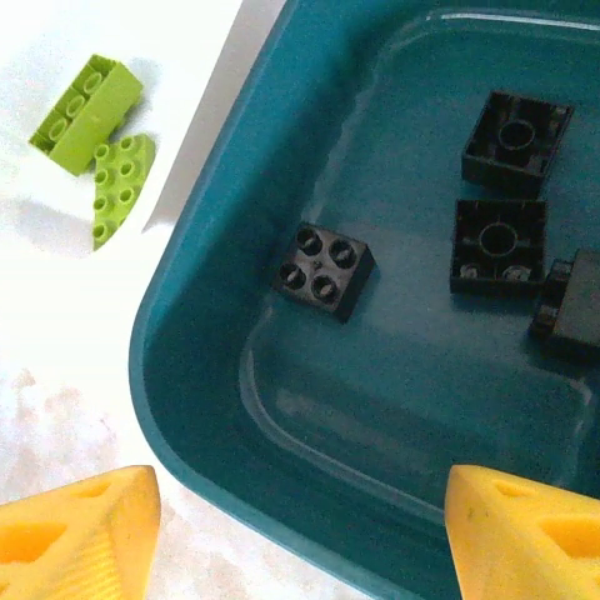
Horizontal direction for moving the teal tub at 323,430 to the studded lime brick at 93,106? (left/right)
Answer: left
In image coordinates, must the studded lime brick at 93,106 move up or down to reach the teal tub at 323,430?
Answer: down
